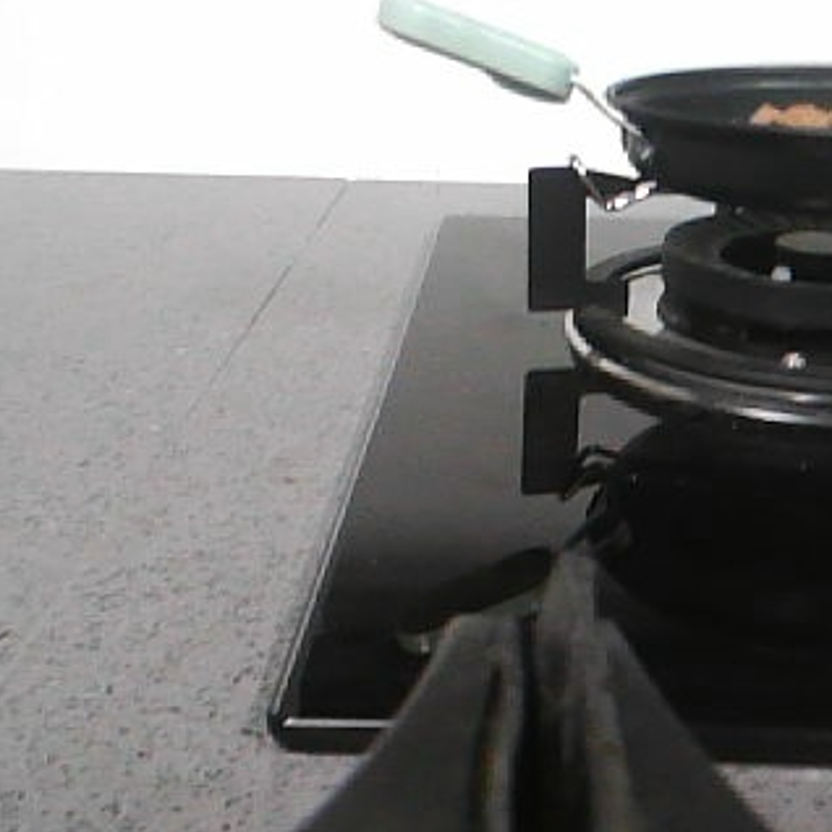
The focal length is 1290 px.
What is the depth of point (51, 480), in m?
0.36
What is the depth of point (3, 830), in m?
0.23
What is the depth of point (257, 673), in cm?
27.3
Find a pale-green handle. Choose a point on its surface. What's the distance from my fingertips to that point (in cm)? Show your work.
Where the fingertips would meet: pixel (541, 790), depth ~ 11.6 cm
Pale-green handle: pixel (529, 69), depth ~ 39.3 cm
Forward = object depth - fingertip depth = 39.3 - 11.6 = 27.7 cm
Right of the fingertips ~ -0.4 cm
Down from the fingertips ~ -14.1 cm
Straight-line distance = sqrt(forward**2 + right**2 + down**2) = sqrt(27.7**2 + (-0.4)**2 + (-14.1)**2) = 31.1 cm
